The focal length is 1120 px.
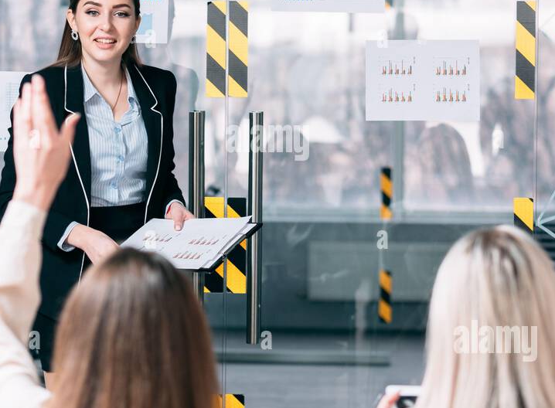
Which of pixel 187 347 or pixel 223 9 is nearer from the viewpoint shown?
pixel 187 347

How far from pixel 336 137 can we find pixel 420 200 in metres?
0.39

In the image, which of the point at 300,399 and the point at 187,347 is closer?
the point at 187,347

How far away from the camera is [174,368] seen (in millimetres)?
2388

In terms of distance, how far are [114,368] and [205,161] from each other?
1781 mm

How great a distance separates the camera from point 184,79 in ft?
13.2

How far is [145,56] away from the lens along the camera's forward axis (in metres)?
4.00

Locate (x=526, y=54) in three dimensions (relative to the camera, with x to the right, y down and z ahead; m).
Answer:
(0.90, -0.54, 4.05)

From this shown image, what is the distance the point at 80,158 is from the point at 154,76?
407mm

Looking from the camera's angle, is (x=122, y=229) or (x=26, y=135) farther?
(x=122, y=229)

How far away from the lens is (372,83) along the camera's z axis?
403 cm

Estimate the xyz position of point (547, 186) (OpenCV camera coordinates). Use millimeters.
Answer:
(987, -64, 4091)

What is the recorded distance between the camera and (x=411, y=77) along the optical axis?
158 inches

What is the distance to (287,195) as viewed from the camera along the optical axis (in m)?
4.13

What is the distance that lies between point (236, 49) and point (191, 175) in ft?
1.59

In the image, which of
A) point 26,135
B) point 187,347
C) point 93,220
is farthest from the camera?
point 93,220

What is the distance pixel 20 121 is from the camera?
10.2 feet

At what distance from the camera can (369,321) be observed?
4129 mm

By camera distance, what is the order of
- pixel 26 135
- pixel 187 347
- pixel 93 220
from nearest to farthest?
pixel 187 347, pixel 26 135, pixel 93 220

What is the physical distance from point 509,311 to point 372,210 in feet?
5.21

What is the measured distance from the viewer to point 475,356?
94.8 inches

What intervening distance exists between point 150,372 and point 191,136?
173 cm

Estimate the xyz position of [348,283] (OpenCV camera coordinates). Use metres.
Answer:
(0.26, 0.29, 4.15)
